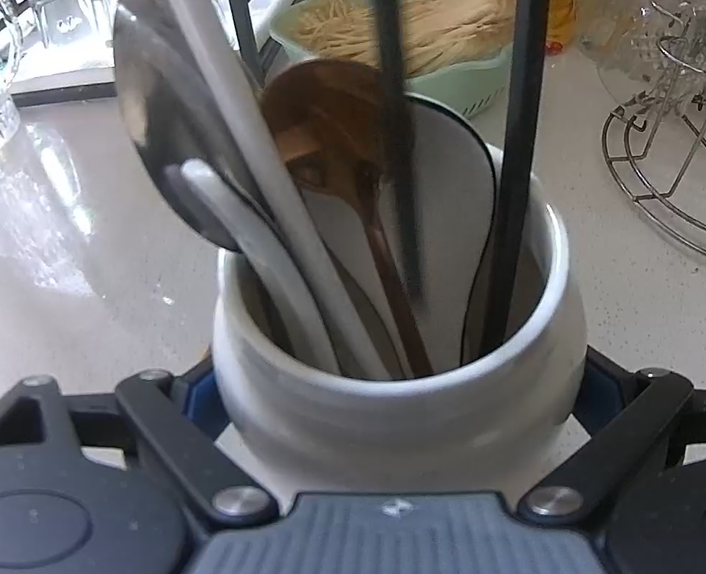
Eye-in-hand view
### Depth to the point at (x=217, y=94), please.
Roughly 7.2 cm from the viewpoint.

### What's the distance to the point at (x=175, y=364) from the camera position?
Somewhere near 23.4 cm.

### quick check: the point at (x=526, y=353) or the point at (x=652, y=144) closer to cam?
The point at (x=526, y=353) is in front.

